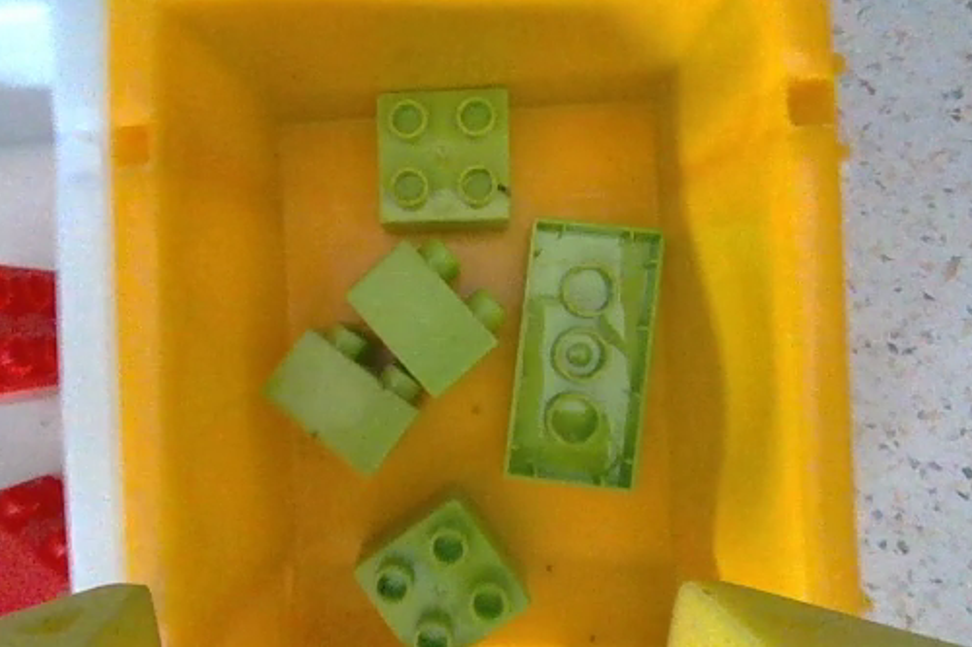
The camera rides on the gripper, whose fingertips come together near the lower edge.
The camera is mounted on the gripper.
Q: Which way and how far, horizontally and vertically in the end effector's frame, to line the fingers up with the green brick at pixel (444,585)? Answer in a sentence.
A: The alignment correction needed for the green brick at pixel (444,585) in gripper coordinates is 8 millimeters right and 60 millimeters down.
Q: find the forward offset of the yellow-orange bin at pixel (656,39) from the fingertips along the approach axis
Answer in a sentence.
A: Along where the gripper points, the separation between its tips and the yellow-orange bin at pixel (656,39) is 94 millimeters.
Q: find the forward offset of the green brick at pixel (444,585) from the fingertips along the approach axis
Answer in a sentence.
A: Along where the gripper points, the separation between its tips and the green brick at pixel (444,585) is 68 millimeters.
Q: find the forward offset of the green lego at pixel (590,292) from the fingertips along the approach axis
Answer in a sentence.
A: Along where the gripper points, the separation between its tips and the green lego at pixel (590,292) is 105 millimeters.
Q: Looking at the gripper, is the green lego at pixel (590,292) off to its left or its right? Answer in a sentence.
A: To grasp the green lego at pixel (590,292), the jaws have to slide right.
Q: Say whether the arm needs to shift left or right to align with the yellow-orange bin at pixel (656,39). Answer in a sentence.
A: Measured against the claw, the yellow-orange bin at pixel (656,39) lies right.
